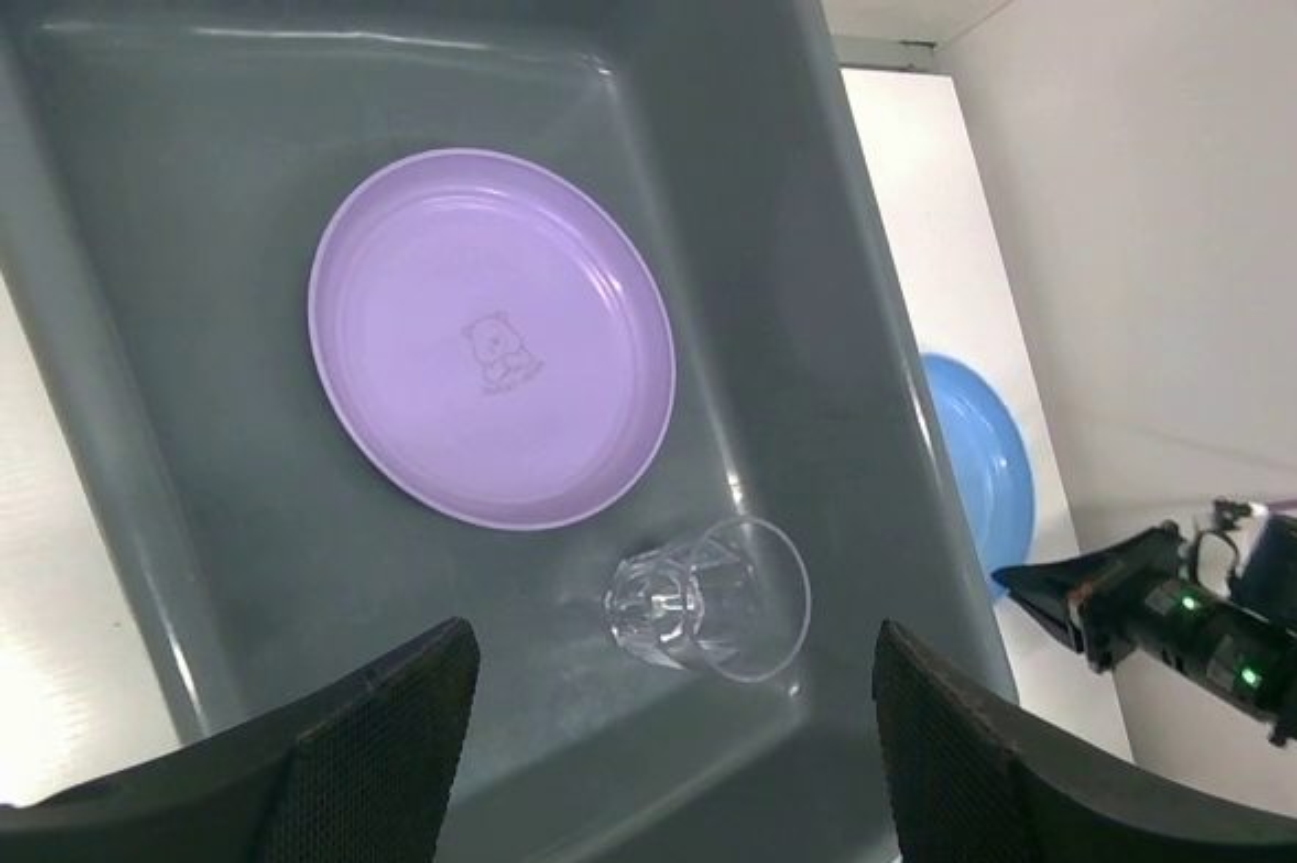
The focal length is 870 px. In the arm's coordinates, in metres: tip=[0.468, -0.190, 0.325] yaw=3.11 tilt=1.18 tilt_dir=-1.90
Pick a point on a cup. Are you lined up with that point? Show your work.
Cup: pixel (716, 599)
Where the gripper would land if lowered straight down: (295, 678)
Offset right in the image ≈ 0.235 m
Offset up in the image ≈ 0.056 m
Image right, in the arm's axes = (cos(yaw), sin(yaw)) = (cos(3.11), sin(3.11)) = (-1.000, 0.032)
Image up, in the arm's axes = (-sin(yaw), cos(yaw)) = (-0.032, -1.000)
Move = offset right * image right + offset up * image up = 0.235 * (-1.000, 0.032) + 0.056 * (-0.032, -1.000) = (-0.237, -0.048) m
New position = tip + move = (0.468, -0.190) + (-0.237, -0.048) = (0.231, -0.238) m
Distance to move = sqrt((-0.237)^2 + (-0.048)^2) = 0.242 m
Lined up (within 0.02 m)? 0.242 >= 0.02, so no
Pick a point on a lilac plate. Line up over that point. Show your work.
Lilac plate: pixel (492, 329)
Where the gripper would land if lowered straight down: (295, 678)
Offset right in the image ≈ 0.073 m
Offset up in the image ≈ 0.182 m
Image right, in the arm's axes = (cos(yaw), sin(yaw)) = (cos(3.11), sin(3.11)) = (-1.000, 0.032)
Image up, in the arm's axes = (-sin(yaw), cos(yaw)) = (-0.032, -1.000)
Move = offset right * image right + offset up * image up = 0.073 * (-1.000, 0.032) + 0.182 * (-0.032, -1.000) = (-0.079, -0.180) m
New position = tip + move = (0.468, -0.190) + (-0.079, -0.180) = (0.389, -0.370) m
Distance to move = sqrt((-0.079)^2 + (-0.180)^2) = 0.197 m
Lined up before moving (within 0.02 m)? 0.197 >= 0.02, so no
